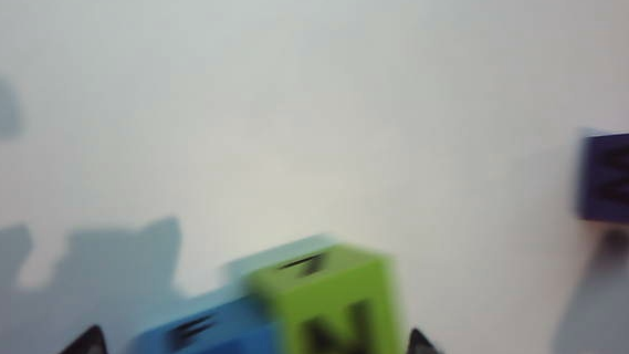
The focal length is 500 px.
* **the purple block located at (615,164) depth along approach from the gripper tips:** 18.5 centimetres
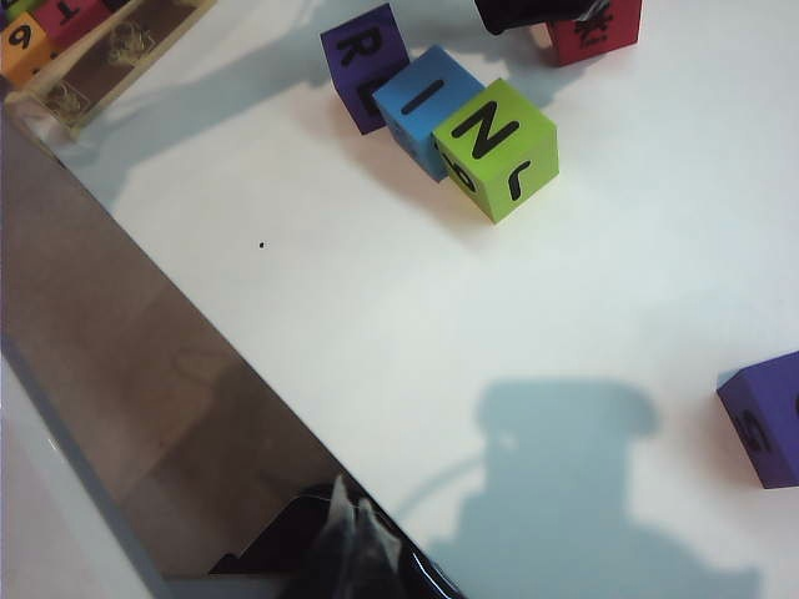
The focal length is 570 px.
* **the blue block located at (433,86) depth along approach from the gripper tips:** 29.4 centimetres
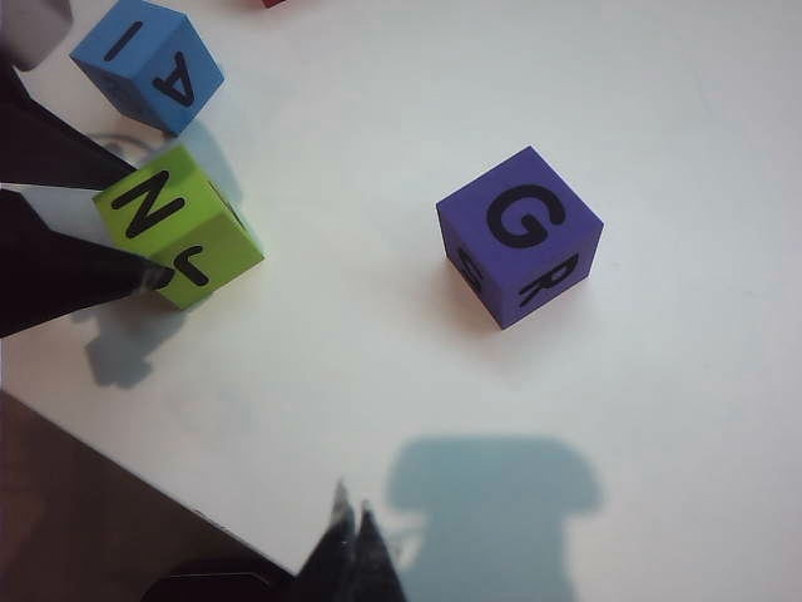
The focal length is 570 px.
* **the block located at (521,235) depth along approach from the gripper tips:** 15.2 centimetres
